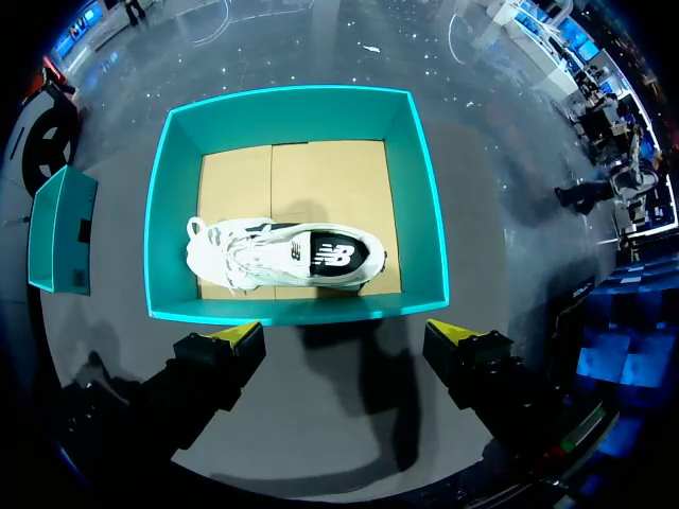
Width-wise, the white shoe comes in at 3.0 inches.
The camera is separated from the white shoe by 10.0 inches.
